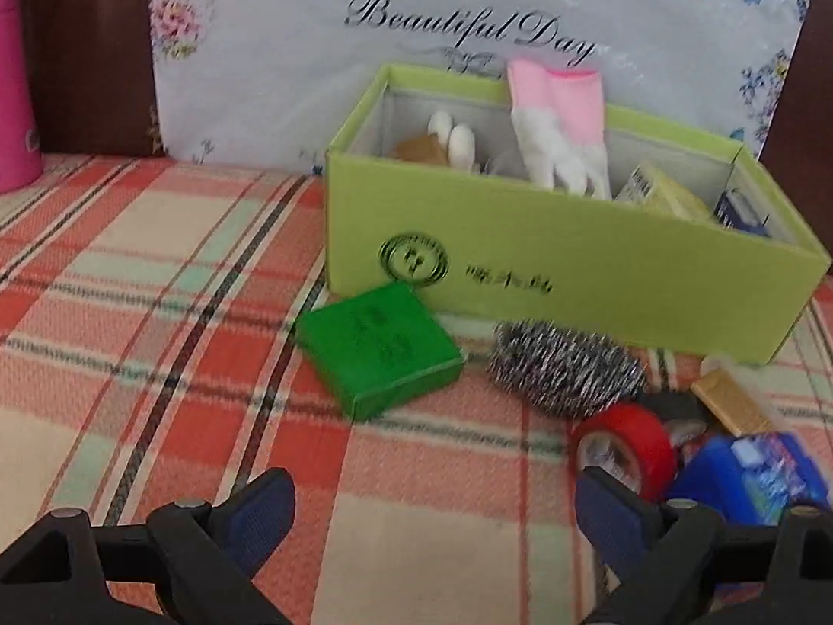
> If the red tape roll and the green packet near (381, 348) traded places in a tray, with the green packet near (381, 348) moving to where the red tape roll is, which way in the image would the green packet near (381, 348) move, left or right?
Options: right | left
right
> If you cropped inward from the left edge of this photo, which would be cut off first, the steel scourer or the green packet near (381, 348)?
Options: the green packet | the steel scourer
the green packet
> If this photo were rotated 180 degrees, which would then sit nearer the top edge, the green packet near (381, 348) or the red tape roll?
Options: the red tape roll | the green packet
the red tape roll
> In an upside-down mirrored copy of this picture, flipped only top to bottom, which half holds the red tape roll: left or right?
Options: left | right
right
